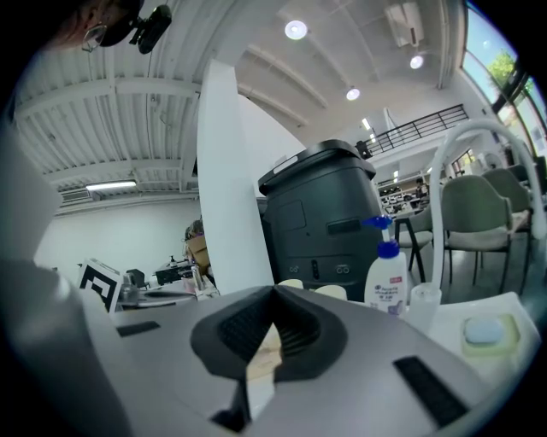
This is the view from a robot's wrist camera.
The surface at (272,144) appears at a camera distance of 217.1cm.
Of the white pump bottle at (385,277) and the surface at (295,280), the one farther from the camera is the surface at (295,280).
The estimated depth of the surface at (323,246) from the camera is 48.5cm.
The surface at (297,232) sits 56.6cm from the camera.
From the lens, the surface at (323,244) is about 48.4cm away.
The camera is separated from the surface at (303,253) by 54.8cm.
By my estimate, the surface at (223,220) is 53.2cm from the camera.
